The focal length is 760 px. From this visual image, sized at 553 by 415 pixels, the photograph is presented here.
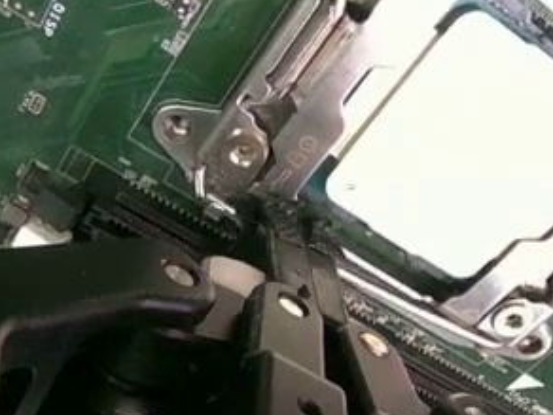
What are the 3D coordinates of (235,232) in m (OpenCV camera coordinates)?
(-0.009, 0.005, 0.160)

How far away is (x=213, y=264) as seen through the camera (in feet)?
0.416

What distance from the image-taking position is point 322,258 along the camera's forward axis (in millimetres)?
148

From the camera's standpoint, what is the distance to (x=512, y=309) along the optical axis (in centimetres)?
15.9

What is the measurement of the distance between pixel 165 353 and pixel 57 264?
2.0 cm

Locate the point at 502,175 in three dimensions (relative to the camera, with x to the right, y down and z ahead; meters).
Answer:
(0.042, -0.006, 0.144)

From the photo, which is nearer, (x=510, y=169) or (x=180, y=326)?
(x=180, y=326)

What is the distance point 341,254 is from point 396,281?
0.046 ft

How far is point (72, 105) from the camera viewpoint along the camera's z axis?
0.476 ft

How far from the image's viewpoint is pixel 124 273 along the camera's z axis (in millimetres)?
102

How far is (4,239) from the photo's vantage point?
16.1 centimetres

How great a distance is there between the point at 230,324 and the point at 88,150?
0.181 ft

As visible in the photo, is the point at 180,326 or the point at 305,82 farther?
the point at 305,82

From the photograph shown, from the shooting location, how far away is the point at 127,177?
6.02 inches

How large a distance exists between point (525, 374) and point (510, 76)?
0.254 feet

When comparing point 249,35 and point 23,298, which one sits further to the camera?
point 249,35

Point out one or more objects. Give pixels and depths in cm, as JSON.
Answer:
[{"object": "cpu cover", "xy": [428, 27], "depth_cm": 13.1}]

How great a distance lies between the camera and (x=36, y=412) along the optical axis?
0.093m
